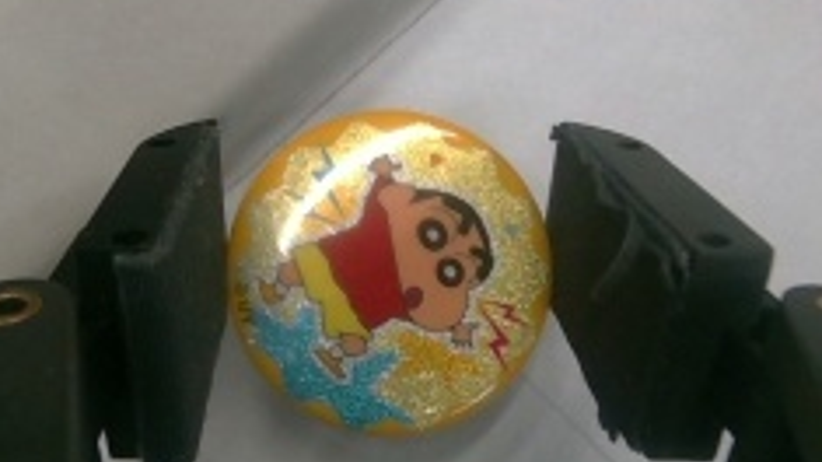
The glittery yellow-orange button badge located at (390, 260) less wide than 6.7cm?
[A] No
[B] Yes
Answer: B
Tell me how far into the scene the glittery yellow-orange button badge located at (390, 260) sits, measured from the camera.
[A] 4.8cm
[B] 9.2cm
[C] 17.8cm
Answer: B
